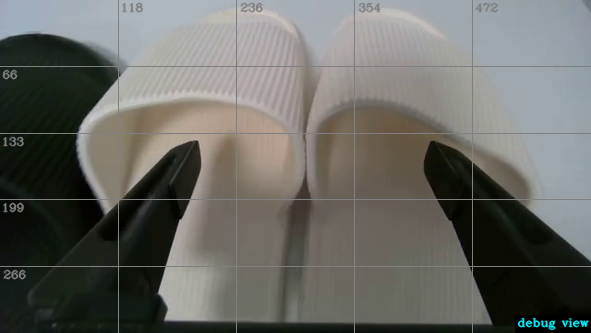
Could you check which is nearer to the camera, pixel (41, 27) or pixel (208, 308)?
Pixel (208, 308)
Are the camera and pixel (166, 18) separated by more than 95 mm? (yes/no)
Yes
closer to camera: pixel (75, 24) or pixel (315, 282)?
Pixel (315, 282)
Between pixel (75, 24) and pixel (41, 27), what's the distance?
26 mm
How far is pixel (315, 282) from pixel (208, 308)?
61 mm
